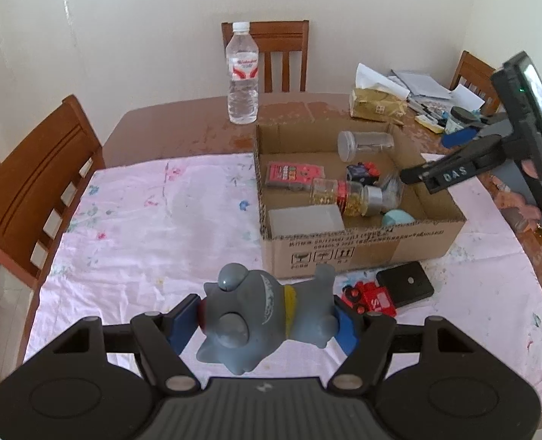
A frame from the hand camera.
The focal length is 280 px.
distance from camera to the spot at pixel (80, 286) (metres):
0.303
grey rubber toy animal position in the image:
(264, 319)
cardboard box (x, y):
(359, 248)
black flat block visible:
Yes.
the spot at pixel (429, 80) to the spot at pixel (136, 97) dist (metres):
1.505
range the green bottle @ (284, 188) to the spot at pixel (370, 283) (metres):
Can't see any green bottle.
